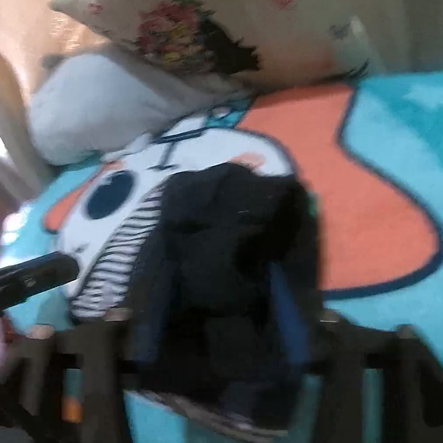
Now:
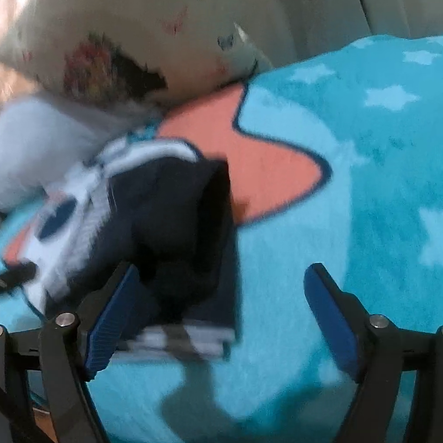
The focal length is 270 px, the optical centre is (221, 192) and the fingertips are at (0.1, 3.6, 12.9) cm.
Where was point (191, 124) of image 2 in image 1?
[283, 121]
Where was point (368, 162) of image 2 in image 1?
out of view
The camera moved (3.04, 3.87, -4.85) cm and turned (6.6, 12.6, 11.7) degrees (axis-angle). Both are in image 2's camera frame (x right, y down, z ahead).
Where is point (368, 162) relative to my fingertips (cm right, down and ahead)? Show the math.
Same point in image 1: out of view, so can't triangulate
Depth by eye: about 17.6 cm
Right of the camera: about 10.8 cm
Down from the camera: about -2.2 cm
Offset = (right, down, depth) - fingertips = (10.8, -2.2, 17.6) - (0.1, 3.6, 12.9) = (10.7, -5.8, 4.7) cm
Between the fingers? no
